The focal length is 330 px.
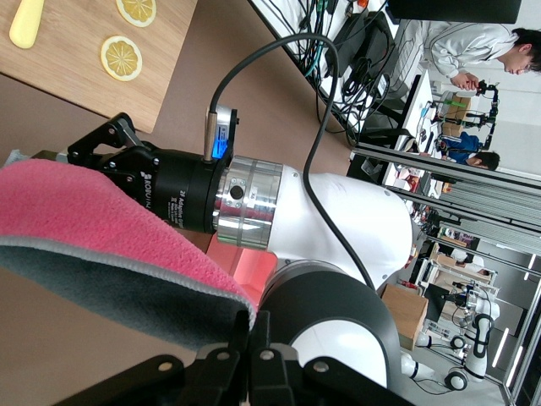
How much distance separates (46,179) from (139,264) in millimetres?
74

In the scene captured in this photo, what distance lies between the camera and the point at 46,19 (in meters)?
0.384

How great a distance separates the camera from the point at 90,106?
453 mm

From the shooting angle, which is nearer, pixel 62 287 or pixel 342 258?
pixel 62 287

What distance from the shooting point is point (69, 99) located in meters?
0.430

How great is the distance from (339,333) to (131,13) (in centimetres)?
49.7

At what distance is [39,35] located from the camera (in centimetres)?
38.3

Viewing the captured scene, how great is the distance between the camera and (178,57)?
0.542m

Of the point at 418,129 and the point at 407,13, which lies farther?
the point at 418,129

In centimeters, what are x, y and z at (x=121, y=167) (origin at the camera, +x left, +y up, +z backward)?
(12.6, 3.3, -27.1)

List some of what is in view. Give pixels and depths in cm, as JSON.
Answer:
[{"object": "cloth", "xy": [85, 212], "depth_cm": 15.5}]

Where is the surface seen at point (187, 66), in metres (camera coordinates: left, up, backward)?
(0.148, 0.241, -0.560)

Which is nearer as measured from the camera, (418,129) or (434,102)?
(418,129)

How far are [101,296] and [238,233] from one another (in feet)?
0.464

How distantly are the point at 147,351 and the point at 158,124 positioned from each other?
18.58 inches

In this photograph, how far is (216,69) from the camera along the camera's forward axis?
614mm

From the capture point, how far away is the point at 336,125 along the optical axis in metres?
1.091

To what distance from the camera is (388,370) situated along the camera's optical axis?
0.197 metres
